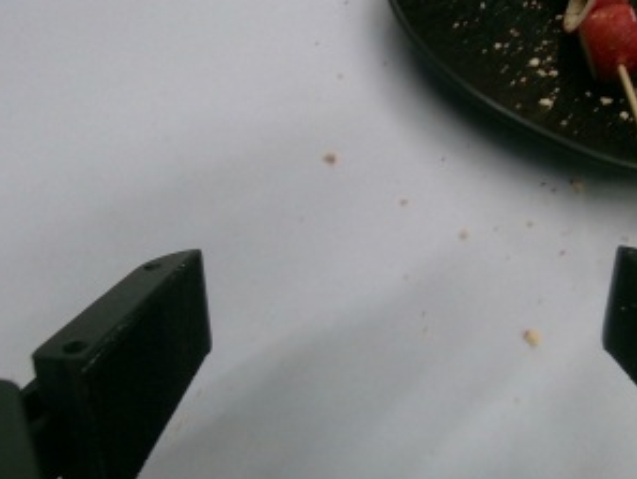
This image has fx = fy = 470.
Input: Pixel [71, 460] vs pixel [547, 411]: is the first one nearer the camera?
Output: Yep
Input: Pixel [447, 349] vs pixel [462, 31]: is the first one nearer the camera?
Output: Yep
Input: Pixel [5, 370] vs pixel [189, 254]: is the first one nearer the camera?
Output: Nope
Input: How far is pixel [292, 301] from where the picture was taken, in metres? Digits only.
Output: 0.143
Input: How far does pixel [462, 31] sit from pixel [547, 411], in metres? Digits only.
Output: 0.161
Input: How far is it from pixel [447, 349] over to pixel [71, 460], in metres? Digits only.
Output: 0.101
